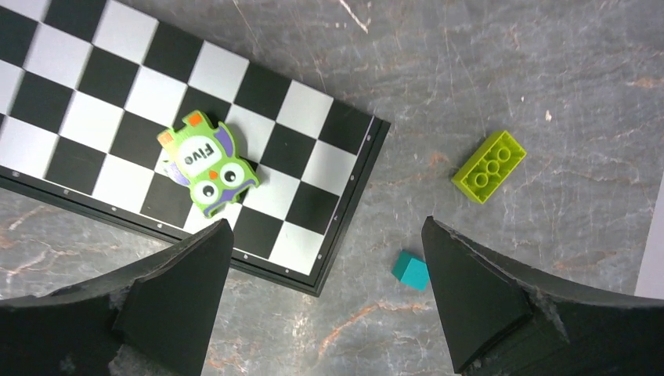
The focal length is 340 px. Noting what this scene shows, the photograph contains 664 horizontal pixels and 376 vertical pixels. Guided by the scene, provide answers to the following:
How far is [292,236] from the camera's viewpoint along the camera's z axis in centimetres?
27.7

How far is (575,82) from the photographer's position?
1.109 feet

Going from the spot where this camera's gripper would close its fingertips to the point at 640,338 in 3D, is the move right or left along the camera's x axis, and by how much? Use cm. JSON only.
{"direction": "right", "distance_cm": 4.6}

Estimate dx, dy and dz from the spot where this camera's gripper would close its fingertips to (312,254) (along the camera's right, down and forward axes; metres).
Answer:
(-0.014, 0.037, 0.132)

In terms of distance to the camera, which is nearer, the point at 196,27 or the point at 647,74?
the point at 196,27

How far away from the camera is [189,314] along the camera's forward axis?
10.5 centimetres

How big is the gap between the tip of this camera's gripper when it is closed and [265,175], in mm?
133

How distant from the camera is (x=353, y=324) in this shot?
33.2cm

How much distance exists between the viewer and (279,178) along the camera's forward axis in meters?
0.271

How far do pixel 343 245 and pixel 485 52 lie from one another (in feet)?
0.751

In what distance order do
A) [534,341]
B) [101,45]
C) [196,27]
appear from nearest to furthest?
[534,341], [101,45], [196,27]

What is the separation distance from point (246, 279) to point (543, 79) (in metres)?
0.348

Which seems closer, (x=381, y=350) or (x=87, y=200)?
(x=87, y=200)

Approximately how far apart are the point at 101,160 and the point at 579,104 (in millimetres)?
440

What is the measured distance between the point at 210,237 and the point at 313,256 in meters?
0.167

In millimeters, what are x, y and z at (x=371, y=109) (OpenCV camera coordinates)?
(38, -74, 313)

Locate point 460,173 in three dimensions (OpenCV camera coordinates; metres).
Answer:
(0.123, -0.015, 0.317)

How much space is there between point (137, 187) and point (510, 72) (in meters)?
0.349

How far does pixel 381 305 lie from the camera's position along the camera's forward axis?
0.333 meters

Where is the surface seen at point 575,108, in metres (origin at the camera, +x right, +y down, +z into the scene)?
(0.249, -0.082, 0.341)

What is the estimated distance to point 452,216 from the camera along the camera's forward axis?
334 millimetres

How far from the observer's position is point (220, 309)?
0.313 meters

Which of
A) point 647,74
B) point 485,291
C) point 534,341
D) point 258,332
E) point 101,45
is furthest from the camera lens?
point 647,74

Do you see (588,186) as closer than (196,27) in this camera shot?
No

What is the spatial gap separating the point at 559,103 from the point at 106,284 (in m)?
0.399

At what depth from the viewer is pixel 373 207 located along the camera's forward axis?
32.3 cm

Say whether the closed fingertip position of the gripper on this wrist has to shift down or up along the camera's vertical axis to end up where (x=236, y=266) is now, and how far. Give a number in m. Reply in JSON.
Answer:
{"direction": "down", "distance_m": 0.046}
